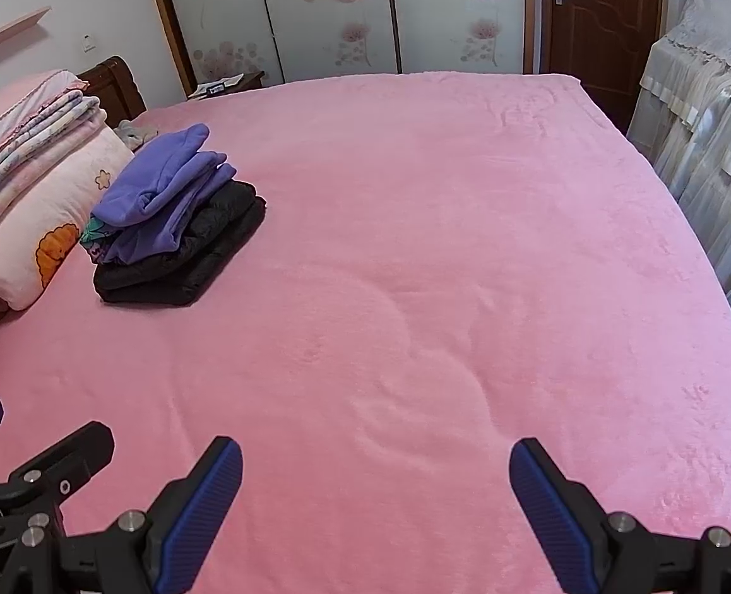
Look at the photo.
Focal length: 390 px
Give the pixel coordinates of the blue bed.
I don't see any blue bed in this image.
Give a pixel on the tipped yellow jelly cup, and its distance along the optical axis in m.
There isn't a tipped yellow jelly cup in this view.
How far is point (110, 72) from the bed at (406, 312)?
Best guess: 1.990 meters.
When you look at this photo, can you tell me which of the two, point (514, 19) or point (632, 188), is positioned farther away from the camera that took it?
It's point (514, 19).
